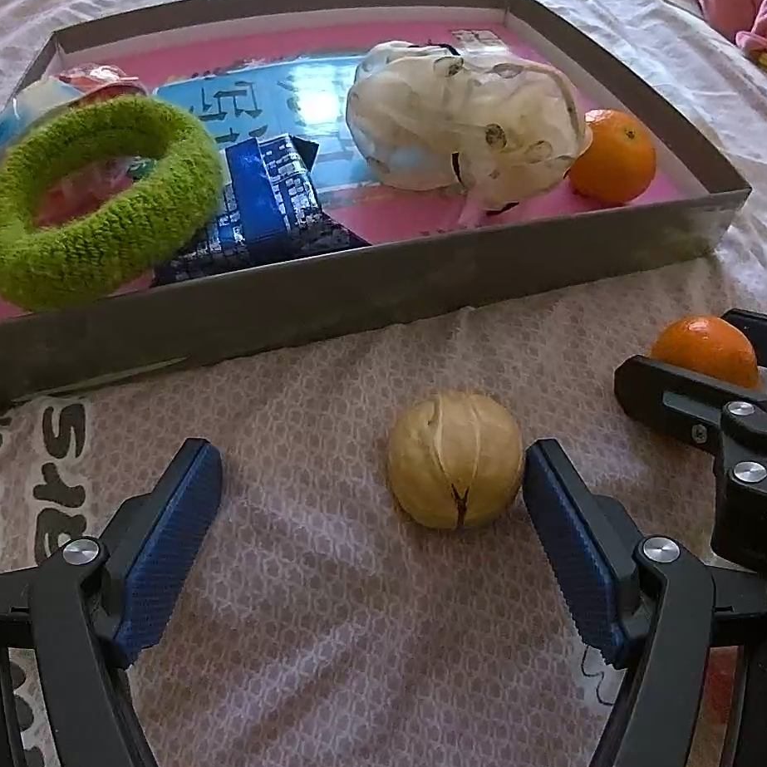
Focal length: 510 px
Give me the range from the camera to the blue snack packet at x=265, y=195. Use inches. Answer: 6 inches
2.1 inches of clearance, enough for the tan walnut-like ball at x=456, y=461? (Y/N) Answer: Y
